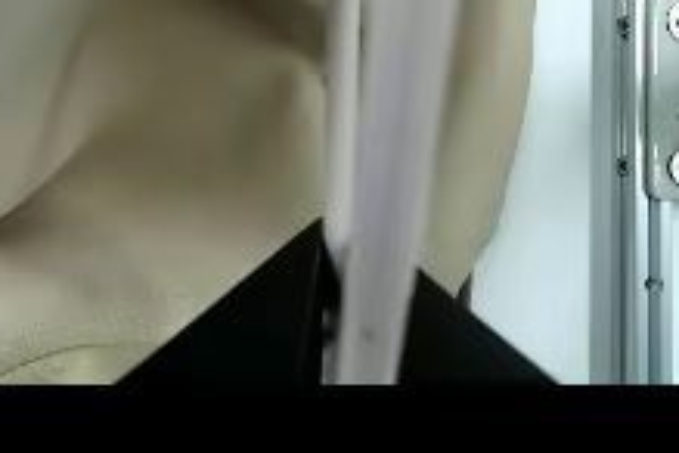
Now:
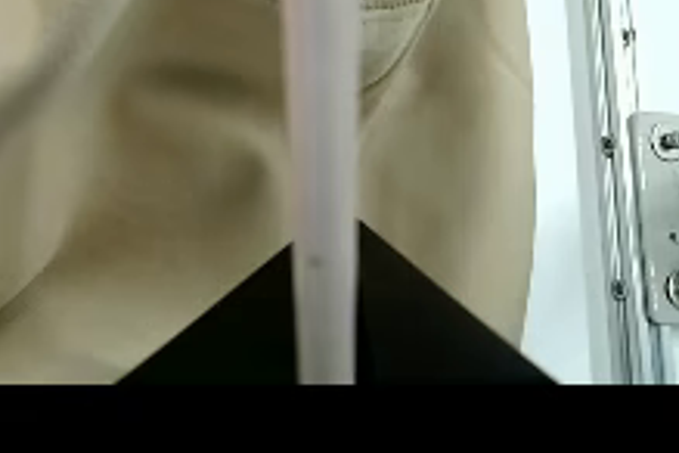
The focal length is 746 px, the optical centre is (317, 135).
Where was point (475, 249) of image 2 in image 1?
[464, 124]
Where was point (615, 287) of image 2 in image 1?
[620, 163]
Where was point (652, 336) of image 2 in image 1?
[651, 211]
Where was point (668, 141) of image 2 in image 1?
out of view
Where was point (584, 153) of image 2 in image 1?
[599, 32]
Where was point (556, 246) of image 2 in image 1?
[560, 124]
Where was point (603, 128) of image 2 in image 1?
[620, 8]
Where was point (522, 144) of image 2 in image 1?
[521, 25]
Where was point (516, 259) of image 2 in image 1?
[504, 133]
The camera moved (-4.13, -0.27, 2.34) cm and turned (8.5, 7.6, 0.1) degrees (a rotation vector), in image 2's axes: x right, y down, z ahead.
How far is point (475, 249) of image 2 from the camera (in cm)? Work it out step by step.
Match in image 1: (464, 124)
Lens distortion: small
Without the rotation = (464, 124) rotated by (-8.5, -7.6, -0.1) degrees = (364, 234)
Shift in x = 364 - 475 = -111 px
Pixels from centre = 364 - 317 = 47 px
Depth = (focal length * move right - pixels from centre * move ahead) / shift = (746 * (-4.13) - 47 * 2.34) / (-111) = (-3080.98 - 109.98) / (-111) = -3190.96 / (-111) = 28.7 cm
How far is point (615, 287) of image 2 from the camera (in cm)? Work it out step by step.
Match in image 1: (620, 163)
Lens distortion: small
Without the rotation = (620, 163) rotated by (-8.5, -7.6, -0.1) degrees = (514, 271)
Shift in x = 514 - 615 = -101 px
Pixels from centre = 514 - 317 = 197 px
Depth = (focal length * move right - pixels from centre * move ahead) / shift = (746 * (-4.13) - 197 * 2.34) / (-101) = (-3080.98 - 460.98) / (-101) = -3541.96 / (-101) = 35.1 cm
